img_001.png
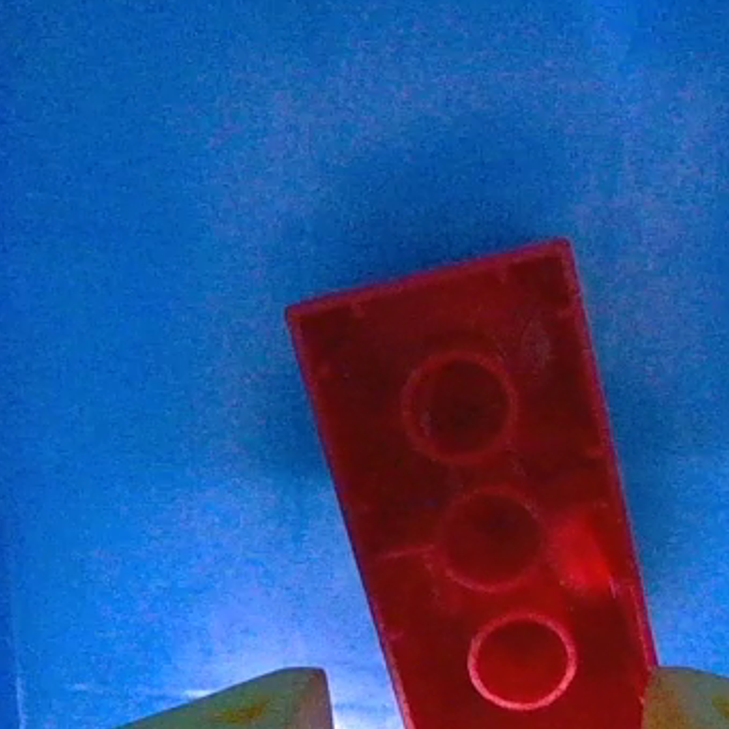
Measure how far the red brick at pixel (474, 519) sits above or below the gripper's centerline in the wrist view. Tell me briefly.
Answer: Estimate: 15 millimetres up.
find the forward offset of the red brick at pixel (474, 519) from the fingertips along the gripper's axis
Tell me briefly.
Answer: Roughly 15 millimetres ahead of the tips.
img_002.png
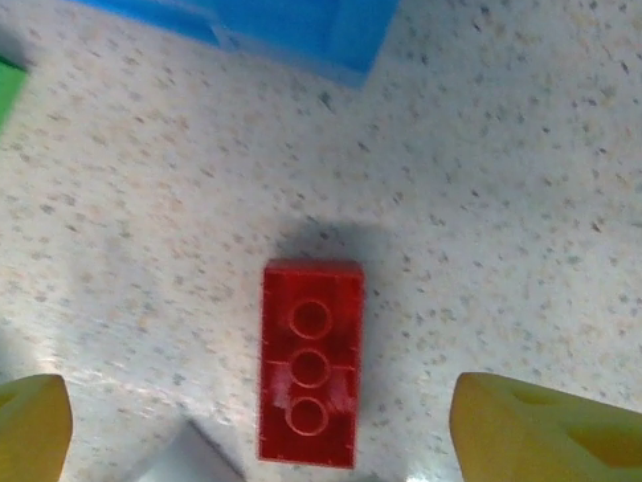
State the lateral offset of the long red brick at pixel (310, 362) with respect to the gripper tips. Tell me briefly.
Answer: Should be 17 millimetres right.
